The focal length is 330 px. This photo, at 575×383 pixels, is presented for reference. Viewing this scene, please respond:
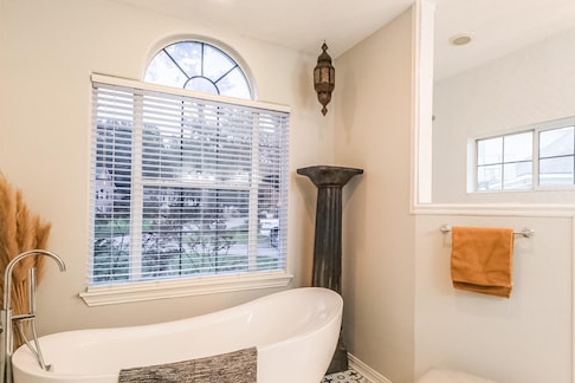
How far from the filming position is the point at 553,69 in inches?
93.8

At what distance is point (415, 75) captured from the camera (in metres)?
2.09

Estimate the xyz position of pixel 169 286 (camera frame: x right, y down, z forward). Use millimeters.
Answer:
(-808, 671, 2351)

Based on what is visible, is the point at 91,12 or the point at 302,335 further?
the point at 91,12

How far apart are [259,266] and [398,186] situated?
4.17ft

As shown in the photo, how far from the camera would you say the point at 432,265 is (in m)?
1.92

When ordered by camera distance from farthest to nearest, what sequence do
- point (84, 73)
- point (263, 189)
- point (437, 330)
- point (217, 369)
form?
point (263, 189) > point (84, 73) > point (437, 330) > point (217, 369)

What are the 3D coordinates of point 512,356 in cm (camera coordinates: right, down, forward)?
(116, 85, 155)

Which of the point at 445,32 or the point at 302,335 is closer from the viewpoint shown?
the point at 302,335

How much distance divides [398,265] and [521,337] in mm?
787

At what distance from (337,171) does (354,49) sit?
108cm

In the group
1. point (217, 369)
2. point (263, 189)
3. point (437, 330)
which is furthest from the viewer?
point (263, 189)

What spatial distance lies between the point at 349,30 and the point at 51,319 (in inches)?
109

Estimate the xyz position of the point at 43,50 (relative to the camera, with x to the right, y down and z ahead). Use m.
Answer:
(-1.44, -0.83, 2.14)

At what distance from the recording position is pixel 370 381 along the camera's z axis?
2285 mm

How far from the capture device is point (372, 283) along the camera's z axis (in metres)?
2.38

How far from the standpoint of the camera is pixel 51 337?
5.71 ft

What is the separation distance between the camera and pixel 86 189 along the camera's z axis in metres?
2.18

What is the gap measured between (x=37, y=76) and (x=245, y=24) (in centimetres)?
135

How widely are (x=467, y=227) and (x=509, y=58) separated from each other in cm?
187

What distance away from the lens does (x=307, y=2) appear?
86.6 inches

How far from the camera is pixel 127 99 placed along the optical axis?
2.33 metres
